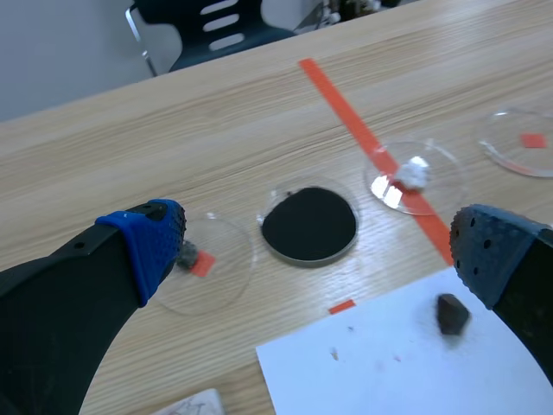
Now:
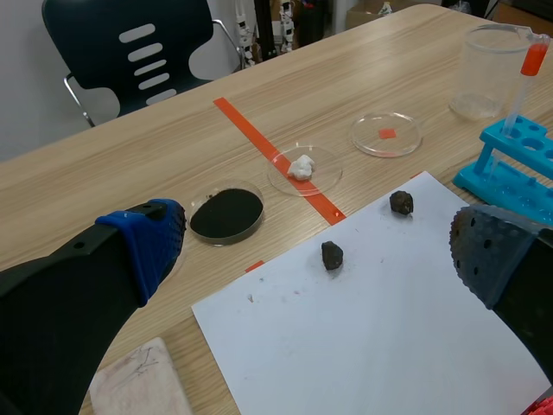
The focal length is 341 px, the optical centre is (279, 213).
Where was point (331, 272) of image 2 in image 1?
[447, 338]
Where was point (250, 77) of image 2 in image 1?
[344, 35]
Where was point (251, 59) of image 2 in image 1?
[327, 6]
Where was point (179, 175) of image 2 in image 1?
[251, 157]
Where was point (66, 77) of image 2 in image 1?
[130, 8]
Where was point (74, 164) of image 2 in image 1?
[129, 122]
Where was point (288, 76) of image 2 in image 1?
[396, 40]
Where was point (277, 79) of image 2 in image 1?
[382, 42]
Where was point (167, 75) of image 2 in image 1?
[236, 17]
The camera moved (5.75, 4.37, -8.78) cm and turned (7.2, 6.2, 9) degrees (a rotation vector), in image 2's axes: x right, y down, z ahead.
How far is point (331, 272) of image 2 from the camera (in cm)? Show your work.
In image 1: (447, 338)
Lens distortion: small
With the camera's turn undone = (447, 338) rotated by (-7.2, -6.2, -9) degrees = (431, 356)
Parallax in x = 431 − 331 = 100 px
Pixels from centre = 431 − 279 = 152 px
Depth = (focal length × move right − pixels from centre × move ahead) ÷ parallax = (341 × 5.75 − 152 × (-8.78)) ÷ 100 = (1960.75 − (-1334.56)) ÷ 100 = 3295.31 ÷ 100 = 33.0 cm
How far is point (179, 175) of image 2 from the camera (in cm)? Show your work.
In image 1: (251, 157)
Lens distortion: small
With the camera's turn undone = (251, 157) rotated by (-7.2, -6.2, -9) degrees = (209, 208)
Parallax in y = 208 − 175 = 33 px
Pixels from centre = 208 − 213 = -5 px
Depth = (focal length × move down − pixels from centre × move ahead) ÷ parallax = (341 × 4.37 − (-5) × (-8.78)) ÷ 33 = (1490.17 − 43.9) ÷ 33 = 1446.27 ÷ 33 = 43.8 cm
